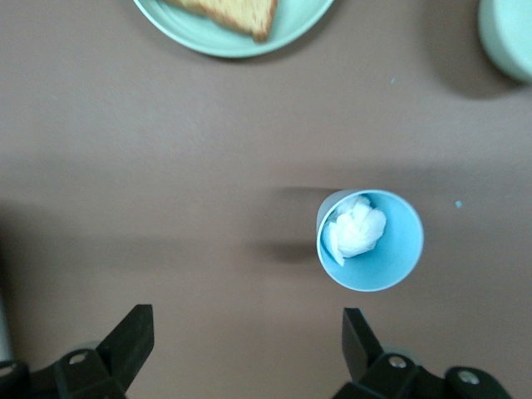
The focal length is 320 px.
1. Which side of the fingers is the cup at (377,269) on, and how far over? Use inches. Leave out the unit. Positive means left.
-3.9
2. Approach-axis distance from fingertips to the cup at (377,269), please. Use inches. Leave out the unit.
4.0
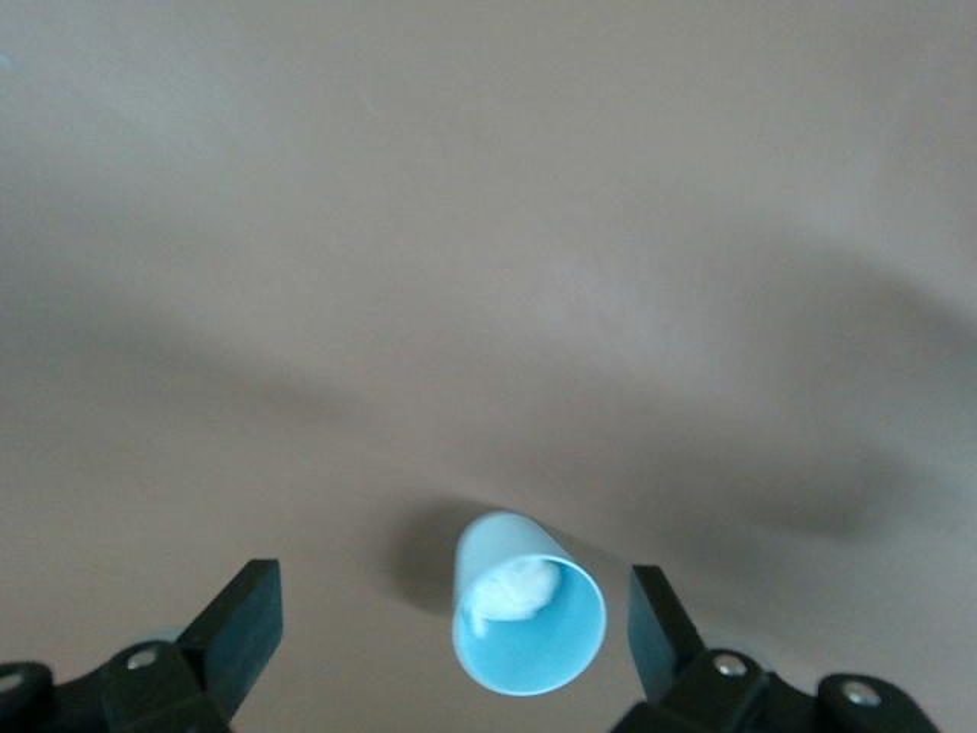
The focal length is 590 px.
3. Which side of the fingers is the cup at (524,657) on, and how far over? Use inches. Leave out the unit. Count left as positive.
-1.0
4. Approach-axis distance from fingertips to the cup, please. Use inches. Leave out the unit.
5.4
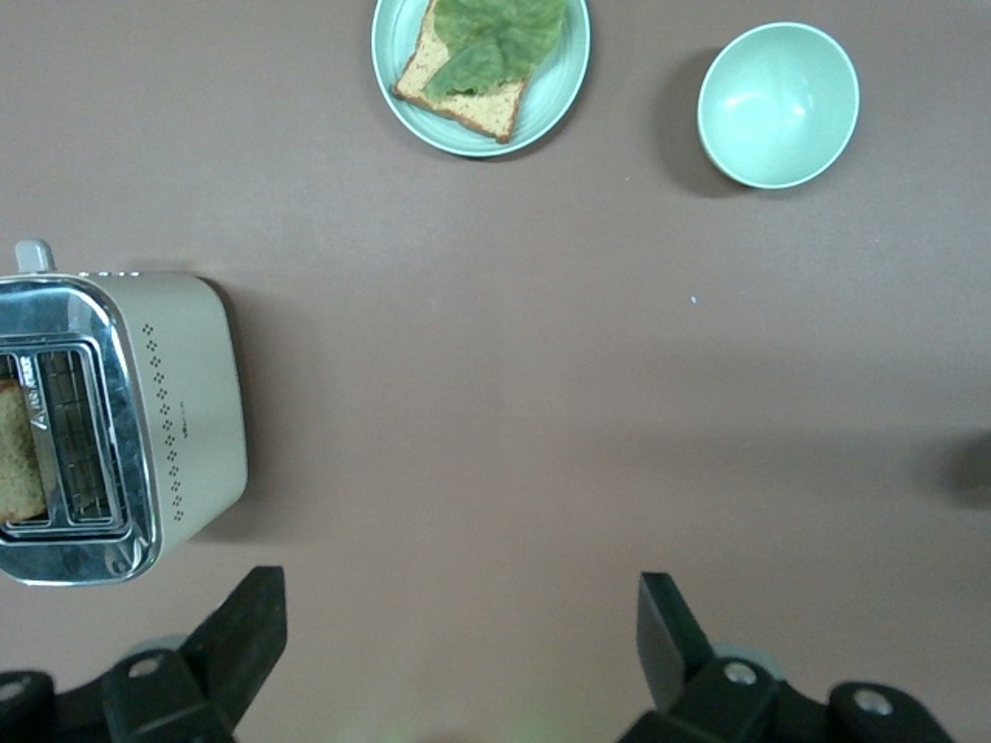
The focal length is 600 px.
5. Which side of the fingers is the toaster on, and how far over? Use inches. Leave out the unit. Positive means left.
10.9
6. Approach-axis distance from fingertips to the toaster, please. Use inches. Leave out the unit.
11.4
